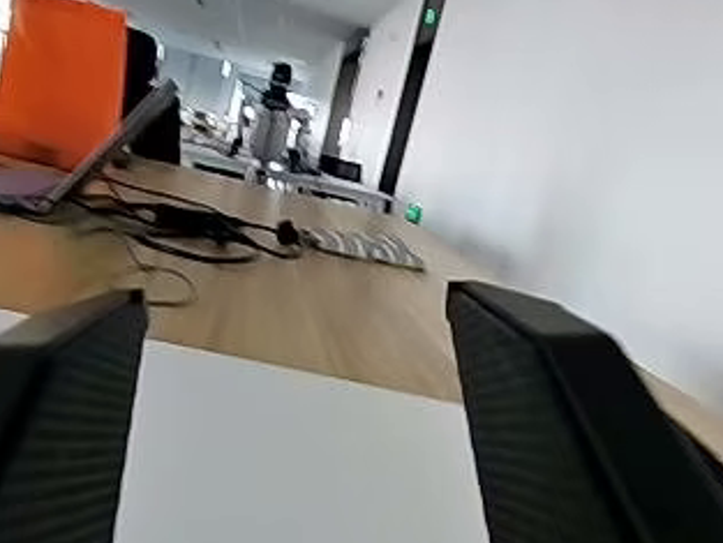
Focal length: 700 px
**Range to point 33,26?**
108.4 centimeters

**I need to know: is point 151,259 over 28 centimeters from the camera? (Y/N)**
Y

**Tell me how much more distant point 474,407 is than point 61,356.**
2.1 centimeters

**How far away from the viewer does point 273,333 sit?**
51.4 centimeters

